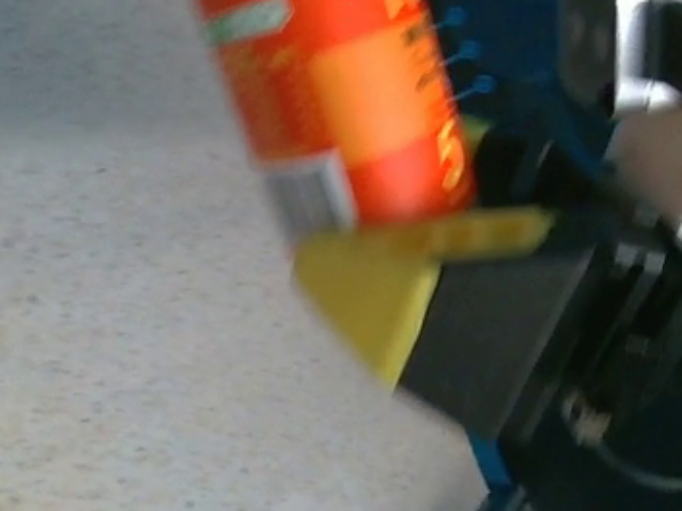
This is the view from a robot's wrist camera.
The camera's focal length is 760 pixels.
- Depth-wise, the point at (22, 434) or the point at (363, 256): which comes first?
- The point at (363, 256) is the nearer one.
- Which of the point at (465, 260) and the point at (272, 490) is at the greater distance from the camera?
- Probably the point at (272, 490).
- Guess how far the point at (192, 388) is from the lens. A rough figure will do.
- I'd say 462 mm.
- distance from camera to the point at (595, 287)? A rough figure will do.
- It's 186 mm away.
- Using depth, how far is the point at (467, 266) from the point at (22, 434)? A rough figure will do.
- 275 mm
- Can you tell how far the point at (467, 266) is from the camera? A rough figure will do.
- The camera is 175 mm from the point at (467, 266).
